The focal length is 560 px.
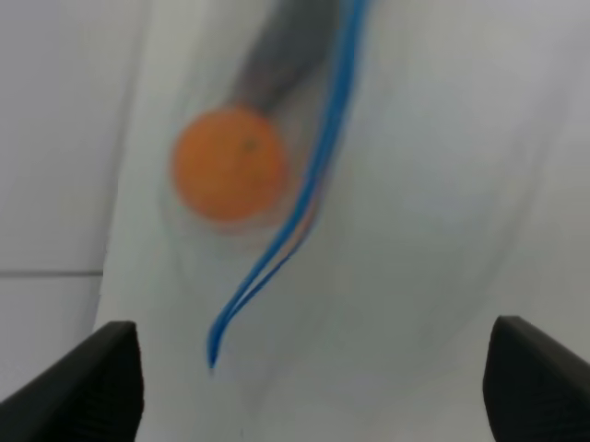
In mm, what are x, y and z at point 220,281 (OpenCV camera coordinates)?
(-63, 45, 441)

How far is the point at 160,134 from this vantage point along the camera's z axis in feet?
1.65

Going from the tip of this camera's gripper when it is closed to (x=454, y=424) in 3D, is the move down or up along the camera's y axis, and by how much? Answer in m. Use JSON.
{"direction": "down", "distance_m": 0.083}

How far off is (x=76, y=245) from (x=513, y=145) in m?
0.41

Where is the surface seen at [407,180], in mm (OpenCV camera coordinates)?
(68, -28, 357)

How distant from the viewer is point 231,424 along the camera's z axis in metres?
0.41

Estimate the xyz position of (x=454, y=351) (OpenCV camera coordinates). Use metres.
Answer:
(0.088, 0.073, 0.322)

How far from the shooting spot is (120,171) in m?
0.54

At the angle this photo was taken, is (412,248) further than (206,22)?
No

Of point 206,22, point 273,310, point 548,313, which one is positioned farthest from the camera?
point 206,22

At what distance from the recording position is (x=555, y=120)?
0.31 meters

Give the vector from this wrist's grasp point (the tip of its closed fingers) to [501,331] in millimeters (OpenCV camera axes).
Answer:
(38, -8, -8)

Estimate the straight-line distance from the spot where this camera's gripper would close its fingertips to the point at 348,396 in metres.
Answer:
0.25

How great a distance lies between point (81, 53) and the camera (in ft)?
1.70

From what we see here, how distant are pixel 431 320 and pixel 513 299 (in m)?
0.05

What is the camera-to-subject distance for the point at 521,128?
0.32 metres

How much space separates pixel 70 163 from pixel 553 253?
0.43m

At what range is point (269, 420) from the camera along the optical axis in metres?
0.39

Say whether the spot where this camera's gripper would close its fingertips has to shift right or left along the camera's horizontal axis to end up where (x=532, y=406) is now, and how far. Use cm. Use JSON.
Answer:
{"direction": "right", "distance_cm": 3.9}

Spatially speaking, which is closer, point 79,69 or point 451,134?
point 451,134

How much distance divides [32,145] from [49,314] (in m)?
0.17

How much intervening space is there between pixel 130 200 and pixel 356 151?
23.9cm

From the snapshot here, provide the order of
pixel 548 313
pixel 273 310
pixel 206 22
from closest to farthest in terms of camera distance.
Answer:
pixel 548 313 → pixel 273 310 → pixel 206 22

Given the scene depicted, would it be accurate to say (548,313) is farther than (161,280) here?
No

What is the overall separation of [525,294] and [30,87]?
0.45 m

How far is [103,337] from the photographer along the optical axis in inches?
4.35

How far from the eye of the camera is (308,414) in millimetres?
375
